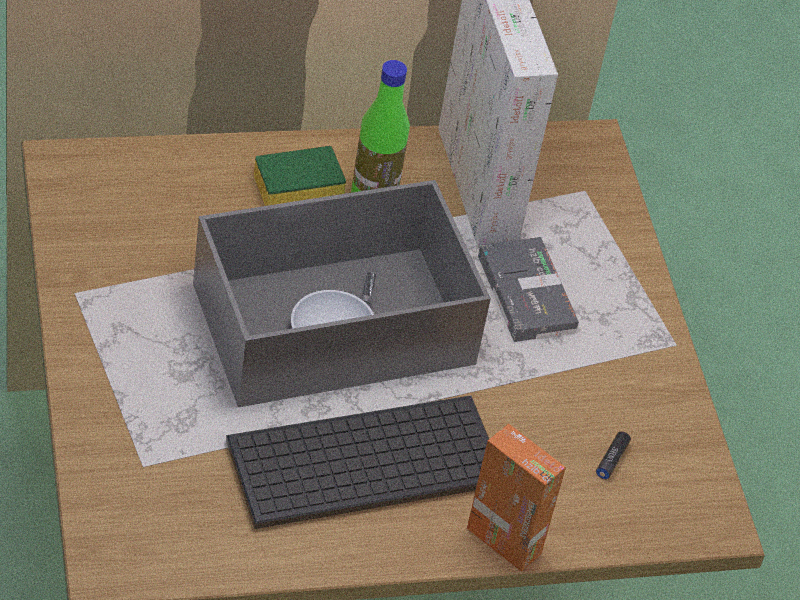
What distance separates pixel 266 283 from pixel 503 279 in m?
0.294

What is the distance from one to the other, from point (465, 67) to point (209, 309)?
45.9 cm

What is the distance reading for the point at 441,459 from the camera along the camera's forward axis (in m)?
2.731

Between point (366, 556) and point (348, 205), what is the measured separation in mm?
458

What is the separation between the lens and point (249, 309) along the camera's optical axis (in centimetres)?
286.9

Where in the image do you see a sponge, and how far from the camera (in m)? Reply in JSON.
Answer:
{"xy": [298, 175], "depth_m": 2.989}

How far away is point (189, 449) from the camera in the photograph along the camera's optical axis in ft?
8.916

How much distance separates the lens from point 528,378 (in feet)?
9.362

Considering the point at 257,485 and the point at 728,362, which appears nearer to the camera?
the point at 257,485

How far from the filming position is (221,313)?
277.0 centimetres

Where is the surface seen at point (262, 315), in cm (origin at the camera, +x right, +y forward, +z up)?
(-16.7, 286.5, -1.9)

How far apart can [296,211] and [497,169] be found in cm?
25.3

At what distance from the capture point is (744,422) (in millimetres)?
3717

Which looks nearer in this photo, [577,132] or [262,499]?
[262,499]

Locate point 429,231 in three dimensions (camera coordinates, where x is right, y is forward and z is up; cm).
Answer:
(3.7, 292.5, 8.5)

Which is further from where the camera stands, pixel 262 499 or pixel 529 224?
pixel 529 224

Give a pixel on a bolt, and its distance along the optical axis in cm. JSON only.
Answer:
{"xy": [368, 289], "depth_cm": 289.6}

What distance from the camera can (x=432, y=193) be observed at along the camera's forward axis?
2.891m

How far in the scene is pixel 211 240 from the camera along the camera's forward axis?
277.7 centimetres
